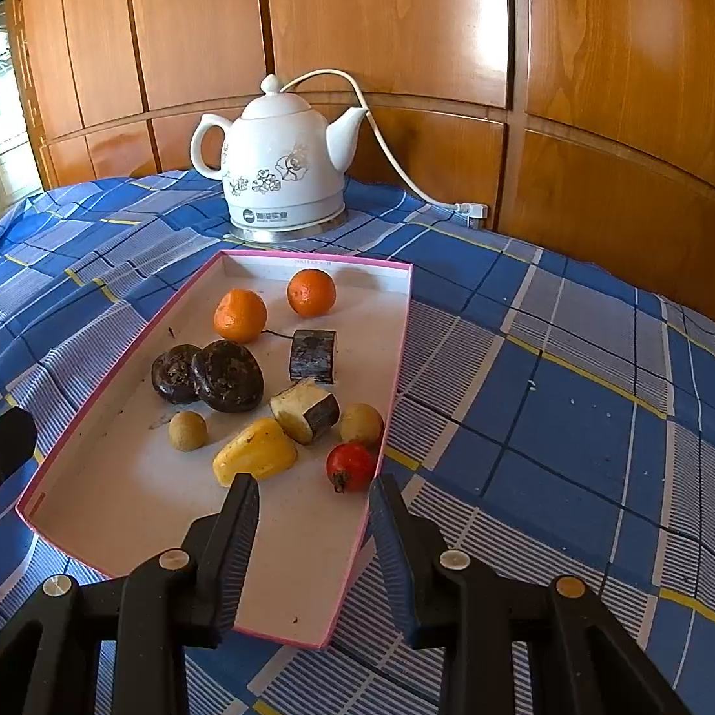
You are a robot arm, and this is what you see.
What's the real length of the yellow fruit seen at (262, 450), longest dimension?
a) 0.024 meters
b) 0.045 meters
b) 0.045 meters
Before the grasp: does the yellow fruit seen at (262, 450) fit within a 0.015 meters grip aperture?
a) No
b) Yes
a) No
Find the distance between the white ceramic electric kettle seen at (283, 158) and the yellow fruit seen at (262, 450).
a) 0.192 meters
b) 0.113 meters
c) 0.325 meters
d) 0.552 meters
c) 0.325 meters
